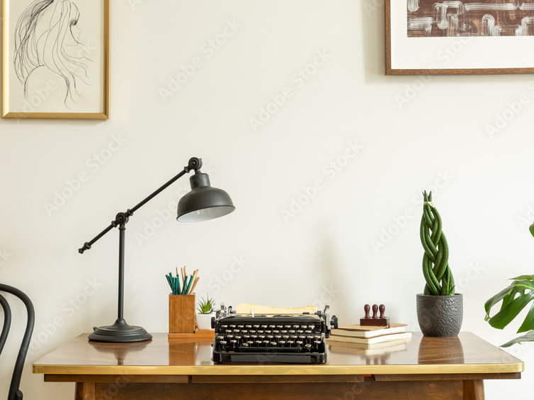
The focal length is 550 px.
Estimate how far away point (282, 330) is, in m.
1.48
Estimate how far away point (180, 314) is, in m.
1.87
